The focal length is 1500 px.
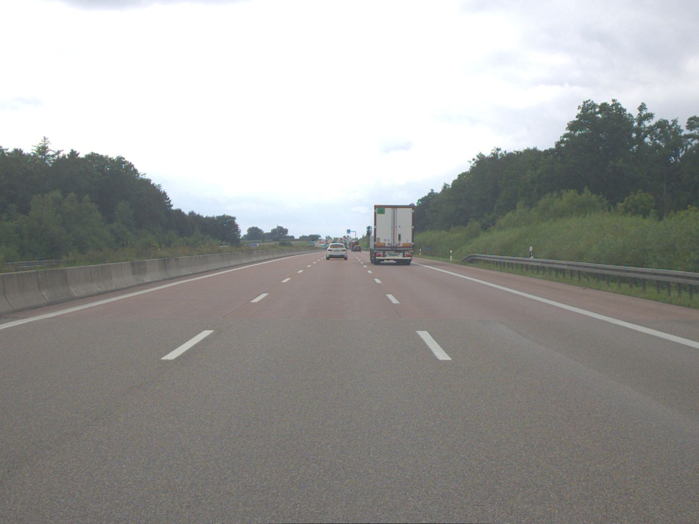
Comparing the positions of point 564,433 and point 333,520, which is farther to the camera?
point 564,433

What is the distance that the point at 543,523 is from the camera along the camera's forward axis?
809 centimetres

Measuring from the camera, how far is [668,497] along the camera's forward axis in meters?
9.01

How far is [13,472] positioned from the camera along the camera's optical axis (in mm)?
9894

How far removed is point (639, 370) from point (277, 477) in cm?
881

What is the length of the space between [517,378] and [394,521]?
8.59 meters

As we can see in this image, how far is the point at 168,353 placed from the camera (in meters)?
19.8

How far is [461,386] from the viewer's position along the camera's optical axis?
15790 mm

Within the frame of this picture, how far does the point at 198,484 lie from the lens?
30.8 ft

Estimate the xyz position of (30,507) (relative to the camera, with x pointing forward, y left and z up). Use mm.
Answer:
(8618, 1831, -1398)

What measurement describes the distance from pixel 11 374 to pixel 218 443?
630cm

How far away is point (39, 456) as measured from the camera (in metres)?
10.7

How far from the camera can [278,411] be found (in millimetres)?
13476

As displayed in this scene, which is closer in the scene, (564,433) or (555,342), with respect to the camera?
(564,433)

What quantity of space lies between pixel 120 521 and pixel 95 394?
6.76 metres

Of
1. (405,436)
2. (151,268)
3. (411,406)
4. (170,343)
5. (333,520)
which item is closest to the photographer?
(333,520)

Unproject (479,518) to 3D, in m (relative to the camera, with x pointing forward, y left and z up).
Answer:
(8.37, -0.73, -1.42)

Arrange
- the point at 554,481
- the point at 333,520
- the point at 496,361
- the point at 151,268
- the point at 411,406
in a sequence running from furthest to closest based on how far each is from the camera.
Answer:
the point at 151,268
the point at 496,361
the point at 411,406
the point at 554,481
the point at 333,520

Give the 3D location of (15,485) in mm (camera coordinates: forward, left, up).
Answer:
(9337, 2078, -1384)

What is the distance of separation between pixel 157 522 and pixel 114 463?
2.34m

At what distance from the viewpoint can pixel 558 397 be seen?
14633 millimetres

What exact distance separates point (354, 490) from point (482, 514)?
1076 millimetres

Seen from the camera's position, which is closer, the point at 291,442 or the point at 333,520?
the point at 333,520
